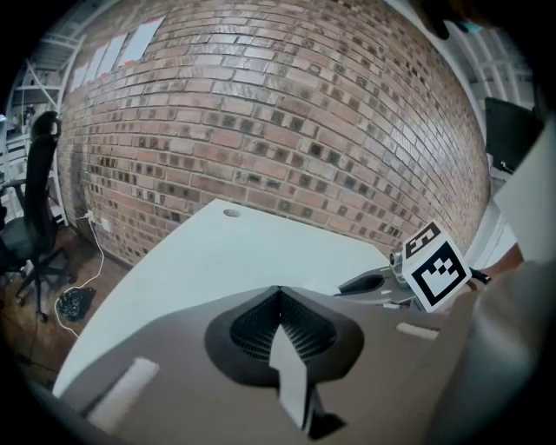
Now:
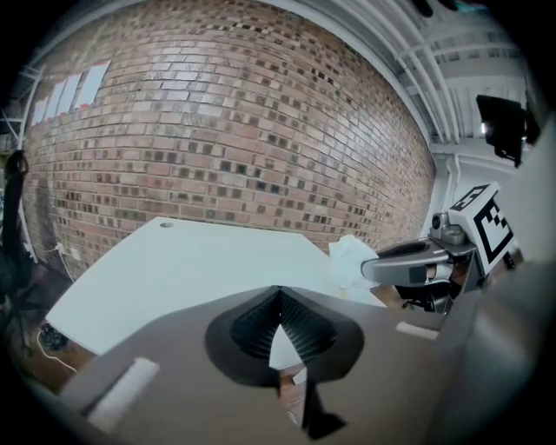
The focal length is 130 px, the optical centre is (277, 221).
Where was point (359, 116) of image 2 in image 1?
[443, 125]
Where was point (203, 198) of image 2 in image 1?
[280, 185]
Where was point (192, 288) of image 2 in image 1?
hidden
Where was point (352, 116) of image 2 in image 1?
[438, 124]
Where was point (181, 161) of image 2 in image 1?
[259, 133]
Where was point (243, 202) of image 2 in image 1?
[326, 198]
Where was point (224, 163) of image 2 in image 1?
[314, 146]
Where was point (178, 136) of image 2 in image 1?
[259, 101]
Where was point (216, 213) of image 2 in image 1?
[292, 206]
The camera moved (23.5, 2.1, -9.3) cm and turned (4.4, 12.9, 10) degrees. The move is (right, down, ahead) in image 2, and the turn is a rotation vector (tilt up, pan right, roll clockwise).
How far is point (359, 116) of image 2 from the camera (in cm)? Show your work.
In image 1: (443, 125)
Lens distortion: too large to triangulate
Depth: about 69.0 cm
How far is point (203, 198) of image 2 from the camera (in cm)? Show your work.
In image 1: (280, 185)
Lens distortion: too large to triangulate
Depth: about 57.3 cm
